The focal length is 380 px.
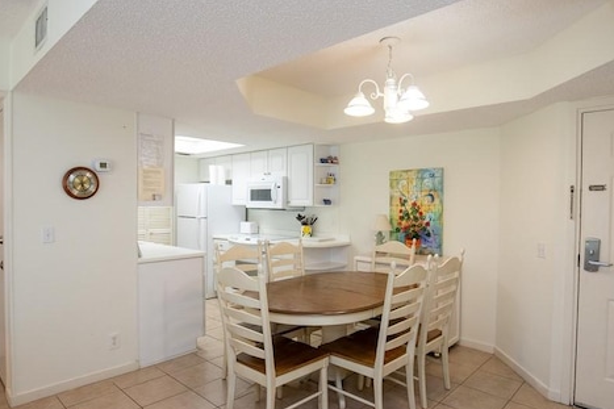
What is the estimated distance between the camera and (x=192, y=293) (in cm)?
354

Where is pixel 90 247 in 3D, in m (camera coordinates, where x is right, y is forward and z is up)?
(-1.65, 2.95, -0.33)

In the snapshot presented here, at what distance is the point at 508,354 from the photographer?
317 centimetres

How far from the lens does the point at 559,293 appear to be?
102 inches

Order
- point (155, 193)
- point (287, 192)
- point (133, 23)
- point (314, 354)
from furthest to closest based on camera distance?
1. point (287, 192)
2. point (155, 193)
3. point (314, 354)
4. point (133, 23)

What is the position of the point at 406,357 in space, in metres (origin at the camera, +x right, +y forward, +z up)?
(0.64, 2.37, -0.97)

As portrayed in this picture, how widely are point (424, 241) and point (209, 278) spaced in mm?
3062

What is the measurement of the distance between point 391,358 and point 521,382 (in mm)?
1354

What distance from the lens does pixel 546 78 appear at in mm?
2378

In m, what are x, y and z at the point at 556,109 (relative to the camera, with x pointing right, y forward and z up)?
(1.79, 2.61, 0.68)

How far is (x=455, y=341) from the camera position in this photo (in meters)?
3.59

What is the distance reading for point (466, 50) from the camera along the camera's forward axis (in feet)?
8.33

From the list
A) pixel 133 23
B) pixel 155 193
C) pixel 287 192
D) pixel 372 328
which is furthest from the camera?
pixel 287 192

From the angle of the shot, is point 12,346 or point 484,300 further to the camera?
point 484,300

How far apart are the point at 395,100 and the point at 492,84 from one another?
3.01 ft

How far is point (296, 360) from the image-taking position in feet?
7.42

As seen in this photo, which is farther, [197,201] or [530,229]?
[197,201]

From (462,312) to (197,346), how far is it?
256 centimetres

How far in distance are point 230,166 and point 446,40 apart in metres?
4.02

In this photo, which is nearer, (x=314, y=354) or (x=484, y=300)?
(x=314, y=354)

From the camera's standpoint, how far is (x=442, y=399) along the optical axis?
2.64m

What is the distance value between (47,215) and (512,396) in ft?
11.7

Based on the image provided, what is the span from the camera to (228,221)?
5.62 m
